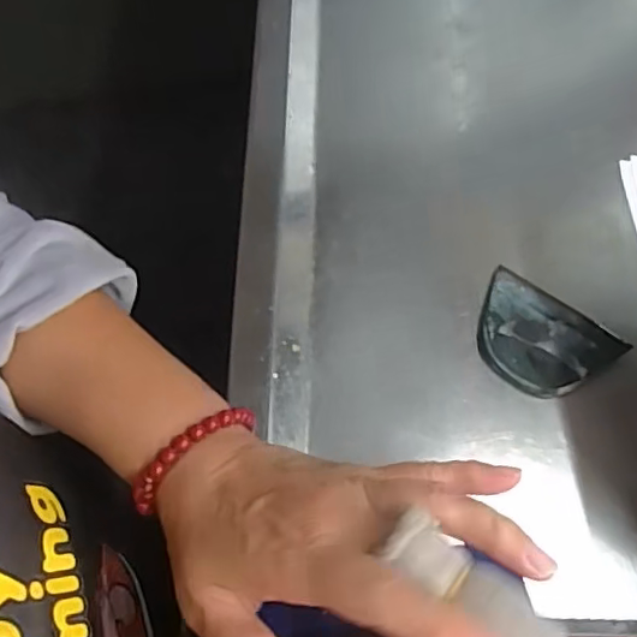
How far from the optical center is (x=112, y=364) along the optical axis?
31.8cm

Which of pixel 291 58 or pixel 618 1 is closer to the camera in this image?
pixel 291 58

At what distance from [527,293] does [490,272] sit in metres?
0.024

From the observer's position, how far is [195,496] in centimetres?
27.6

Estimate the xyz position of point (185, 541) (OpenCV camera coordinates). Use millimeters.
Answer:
(-52, 88, 265)

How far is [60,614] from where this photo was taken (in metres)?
0.250

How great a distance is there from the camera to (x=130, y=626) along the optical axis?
0.350 meters

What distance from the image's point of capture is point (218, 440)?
0.978 ft

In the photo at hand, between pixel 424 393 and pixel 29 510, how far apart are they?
0.210 metres

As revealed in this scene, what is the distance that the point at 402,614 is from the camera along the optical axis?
0.695 feet

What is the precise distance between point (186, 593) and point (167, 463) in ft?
0.183

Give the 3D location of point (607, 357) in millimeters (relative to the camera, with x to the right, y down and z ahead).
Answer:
(163, 22, 385)

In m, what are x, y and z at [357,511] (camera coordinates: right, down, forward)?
(0.015, 0.072, 0.253)

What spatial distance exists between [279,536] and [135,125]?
1.041 metres

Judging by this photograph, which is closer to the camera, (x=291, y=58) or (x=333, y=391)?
(x=333, y=391)

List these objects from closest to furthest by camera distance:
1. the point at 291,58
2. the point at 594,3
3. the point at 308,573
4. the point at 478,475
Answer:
the point at 308,573, the point at 478,475, the point at 291,58, the point at 594,3

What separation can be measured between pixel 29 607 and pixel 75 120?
107.0 centimetres

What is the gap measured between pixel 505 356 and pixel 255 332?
0.139 metres

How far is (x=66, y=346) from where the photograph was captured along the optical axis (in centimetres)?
31.6

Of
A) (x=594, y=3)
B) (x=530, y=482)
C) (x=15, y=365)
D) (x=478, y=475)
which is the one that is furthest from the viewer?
(x=594, y=3)

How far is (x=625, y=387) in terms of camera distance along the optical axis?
0.381 m

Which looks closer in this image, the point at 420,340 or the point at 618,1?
the point at 420,340

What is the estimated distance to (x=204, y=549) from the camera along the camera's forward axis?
25.9 centimetres
